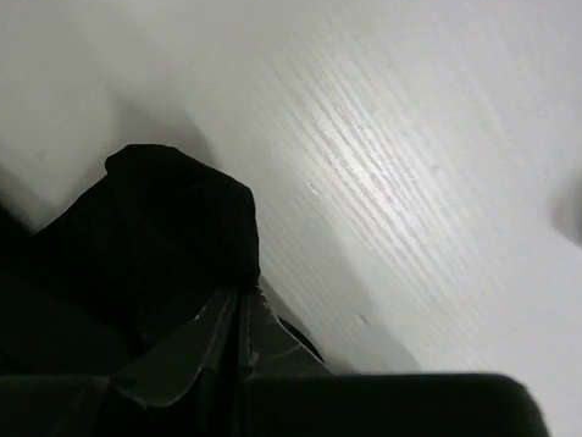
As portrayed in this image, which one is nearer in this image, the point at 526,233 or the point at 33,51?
the point at 33,51

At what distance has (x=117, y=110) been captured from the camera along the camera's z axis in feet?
0.56

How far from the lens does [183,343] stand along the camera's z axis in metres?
0.09

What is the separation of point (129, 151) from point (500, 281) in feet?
0.58

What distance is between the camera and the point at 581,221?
221mm

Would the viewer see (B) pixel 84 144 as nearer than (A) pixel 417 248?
Yes

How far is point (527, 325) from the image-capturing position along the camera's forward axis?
0.24m

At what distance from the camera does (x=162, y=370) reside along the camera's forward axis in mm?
78

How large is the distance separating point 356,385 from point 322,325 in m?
0.19

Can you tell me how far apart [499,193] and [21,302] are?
20.8 centimetres

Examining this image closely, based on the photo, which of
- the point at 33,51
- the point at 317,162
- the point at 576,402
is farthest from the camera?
the point at 576,402

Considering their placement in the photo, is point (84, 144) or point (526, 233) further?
point (526, 233)

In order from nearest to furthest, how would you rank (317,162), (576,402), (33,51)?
(33,51)
(317,162)
(576,402)

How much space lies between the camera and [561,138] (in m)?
0.20

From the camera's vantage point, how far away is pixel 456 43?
0.601 feet

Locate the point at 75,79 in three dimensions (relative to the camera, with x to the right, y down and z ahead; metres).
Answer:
(-0.077, -0.049, 0.165)

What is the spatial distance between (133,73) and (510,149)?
0.503ft

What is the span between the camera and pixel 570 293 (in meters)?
0.24

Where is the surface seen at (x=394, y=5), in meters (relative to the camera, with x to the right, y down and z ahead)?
(0.037, -0.076, 0.175)

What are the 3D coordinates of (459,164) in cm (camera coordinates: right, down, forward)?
(6.9, -2.3, 20.2)

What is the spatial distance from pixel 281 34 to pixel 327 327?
5.06 inches

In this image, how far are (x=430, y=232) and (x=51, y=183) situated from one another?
0.16 meters

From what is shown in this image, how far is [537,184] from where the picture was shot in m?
0.21
